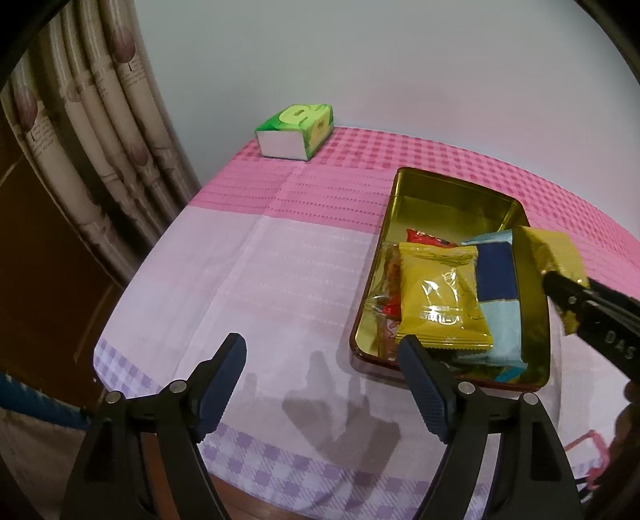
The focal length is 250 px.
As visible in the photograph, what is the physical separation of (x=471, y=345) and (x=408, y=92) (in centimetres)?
44.3

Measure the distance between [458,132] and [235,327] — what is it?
1.646ft

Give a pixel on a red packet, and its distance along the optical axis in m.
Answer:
(428,236), 0.227 m

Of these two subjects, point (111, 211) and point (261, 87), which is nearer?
point (261, 87)

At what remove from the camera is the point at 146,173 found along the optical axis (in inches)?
21.98

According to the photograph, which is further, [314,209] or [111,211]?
[111,211]

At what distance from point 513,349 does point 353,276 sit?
0.541 ft

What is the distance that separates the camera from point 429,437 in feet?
0.496

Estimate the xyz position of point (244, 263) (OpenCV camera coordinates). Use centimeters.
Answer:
(-8.5, -0.9, 26.7)

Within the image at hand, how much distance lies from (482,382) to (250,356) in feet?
0.627

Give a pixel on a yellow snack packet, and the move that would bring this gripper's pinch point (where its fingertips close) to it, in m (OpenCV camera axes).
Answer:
[440,296], offset (0.082, -0.018, 0.023)

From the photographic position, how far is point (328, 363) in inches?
7.82

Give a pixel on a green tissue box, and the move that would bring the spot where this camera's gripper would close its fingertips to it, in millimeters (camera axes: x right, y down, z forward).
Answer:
[296,130], offset (-37, -252, 206)

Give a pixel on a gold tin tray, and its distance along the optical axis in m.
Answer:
(447, 192), 0.272 m

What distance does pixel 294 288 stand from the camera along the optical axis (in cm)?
24.4

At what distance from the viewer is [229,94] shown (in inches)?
17.86

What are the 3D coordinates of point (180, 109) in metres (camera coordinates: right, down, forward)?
(-0.405, -0.465, 0.513)

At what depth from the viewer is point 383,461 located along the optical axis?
145 millimetres

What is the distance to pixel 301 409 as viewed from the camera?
0.177 metres

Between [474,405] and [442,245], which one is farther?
[442,245]

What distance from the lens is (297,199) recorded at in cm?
32.2
